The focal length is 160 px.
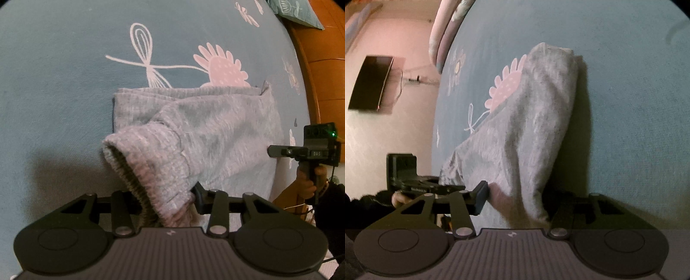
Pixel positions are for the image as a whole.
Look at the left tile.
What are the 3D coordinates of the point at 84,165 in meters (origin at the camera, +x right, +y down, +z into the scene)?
(-0.072, 0.015, 0.120)

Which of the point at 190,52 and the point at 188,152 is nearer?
the point at 188,152

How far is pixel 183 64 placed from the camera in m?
0.18

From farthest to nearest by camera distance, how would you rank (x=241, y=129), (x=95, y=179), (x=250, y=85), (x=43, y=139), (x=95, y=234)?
1. (x=250, y=85)
2. (x=241, y=129)
3. (x=95, y=179)
4. (x=43, y=139)
5. (x=95, y=234)

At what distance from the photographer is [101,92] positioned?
0.13 meters

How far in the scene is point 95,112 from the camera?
124mm

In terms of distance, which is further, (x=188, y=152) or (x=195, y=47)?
(x=195, y=47)

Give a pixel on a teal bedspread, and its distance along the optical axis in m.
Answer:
(64, 75), 0.106 m

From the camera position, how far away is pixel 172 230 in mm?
60

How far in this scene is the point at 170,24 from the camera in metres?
0.17

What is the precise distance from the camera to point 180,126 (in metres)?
0.13

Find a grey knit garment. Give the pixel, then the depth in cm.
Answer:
(215,133), 15.0 cm

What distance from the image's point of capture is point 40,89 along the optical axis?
0.10 meters

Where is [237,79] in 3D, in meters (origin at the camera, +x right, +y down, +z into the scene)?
(0.114, -0.114, 0.241)

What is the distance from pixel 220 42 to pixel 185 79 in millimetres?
125

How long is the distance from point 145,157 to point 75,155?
0.06 metres

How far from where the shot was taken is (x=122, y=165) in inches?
4.54

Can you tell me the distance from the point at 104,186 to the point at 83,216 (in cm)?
6.8

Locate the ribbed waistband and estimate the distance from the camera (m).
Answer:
[151, 163], 0.109 m

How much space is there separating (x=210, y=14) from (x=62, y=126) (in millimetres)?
295

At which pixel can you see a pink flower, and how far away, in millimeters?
(222, 71), 218 millimeters
